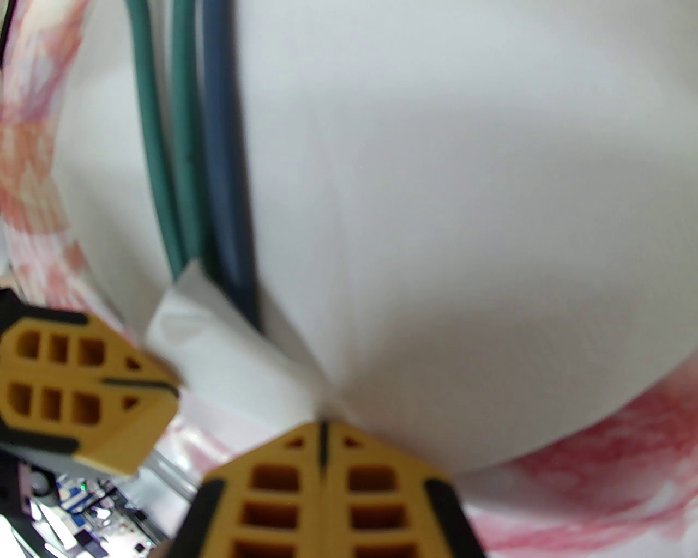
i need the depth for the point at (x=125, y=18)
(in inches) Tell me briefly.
The point at (x=125, y=18) has a depth from the camera of 3.3 inches.

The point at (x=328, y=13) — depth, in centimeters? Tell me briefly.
The depth of the point at (x=328, y=13) is 5.5 centimeters.

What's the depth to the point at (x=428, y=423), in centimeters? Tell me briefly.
In camera coordinates, the point at (x=428, y=423) has a depth of 7.4 centimeters.

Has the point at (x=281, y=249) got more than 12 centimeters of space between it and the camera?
No.

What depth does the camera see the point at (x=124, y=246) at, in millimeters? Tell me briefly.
The range from the camera to the point at (x=124, y=246) is 119 millimeters.

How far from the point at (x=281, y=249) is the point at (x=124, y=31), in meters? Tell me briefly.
Going straight from the point at (x=124, y=31) to the point at (x=281, y=249) covers 0.094 meters.

